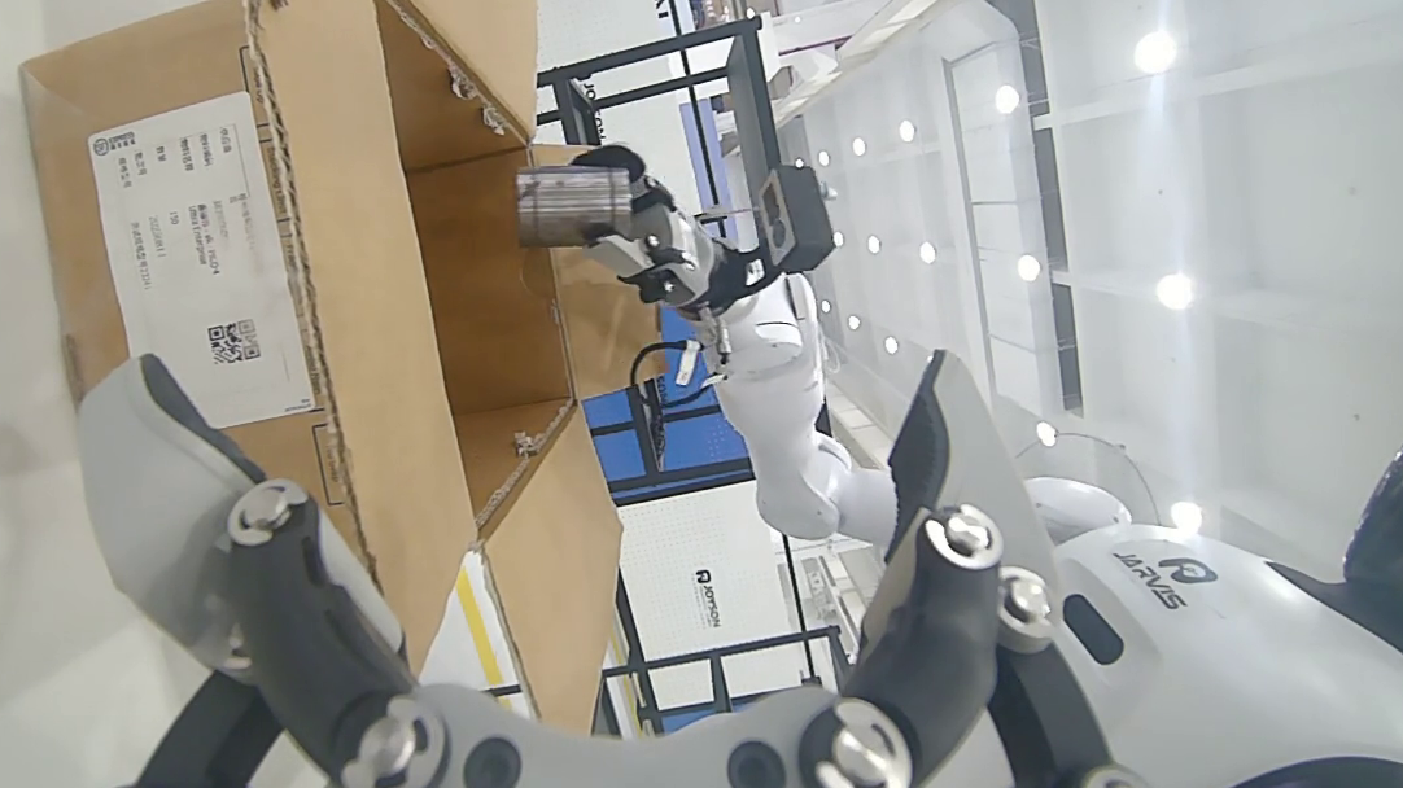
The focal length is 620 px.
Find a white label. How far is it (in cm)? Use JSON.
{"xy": [189, 223], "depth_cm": 24.3}
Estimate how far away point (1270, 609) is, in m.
0.380
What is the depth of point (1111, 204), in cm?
433.2
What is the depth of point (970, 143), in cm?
526.9
